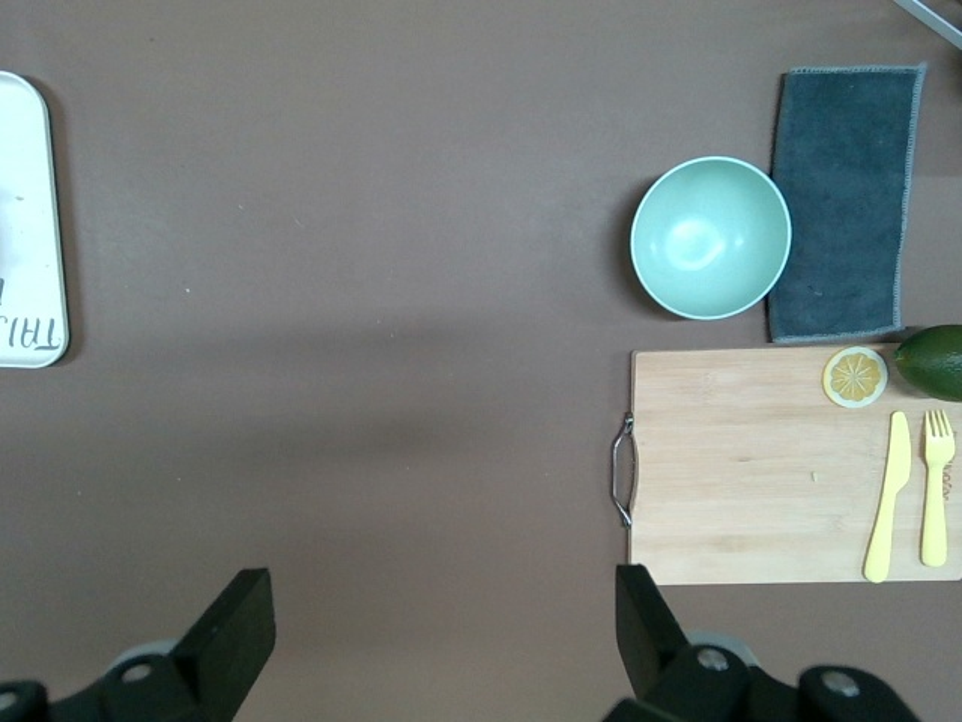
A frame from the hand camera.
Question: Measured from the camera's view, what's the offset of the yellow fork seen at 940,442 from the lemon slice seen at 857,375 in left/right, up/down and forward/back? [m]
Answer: right 0.082m, down 0.064m, forward 0.005m

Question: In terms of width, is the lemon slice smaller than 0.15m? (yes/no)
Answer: yes

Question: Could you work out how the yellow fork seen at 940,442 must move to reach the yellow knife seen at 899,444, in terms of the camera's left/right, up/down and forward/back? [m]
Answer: left 0.034m, down 0.002m, forward 0.006m

